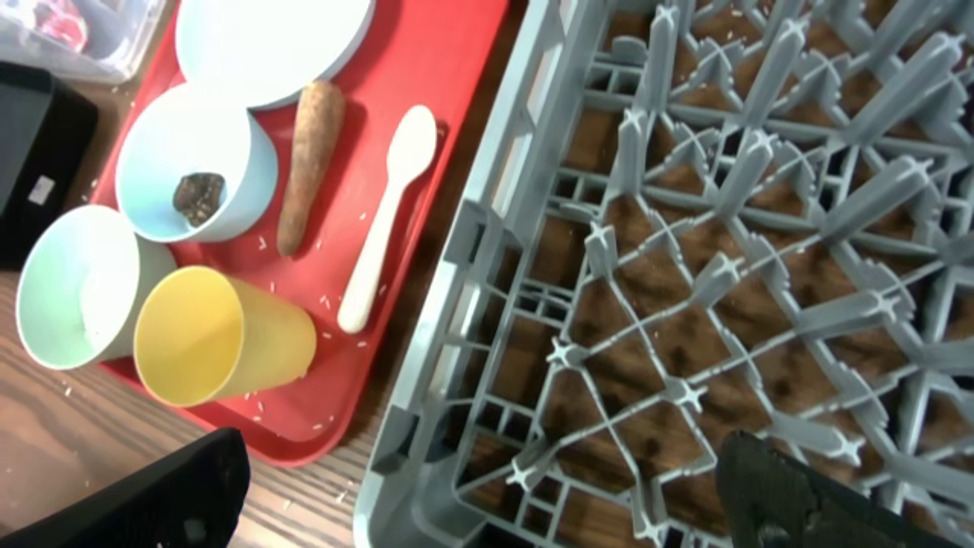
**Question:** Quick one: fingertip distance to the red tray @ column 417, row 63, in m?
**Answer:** About 0.327 meters.

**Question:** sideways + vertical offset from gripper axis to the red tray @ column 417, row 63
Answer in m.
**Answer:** 0.049 meters left, then 0.061 meters up.

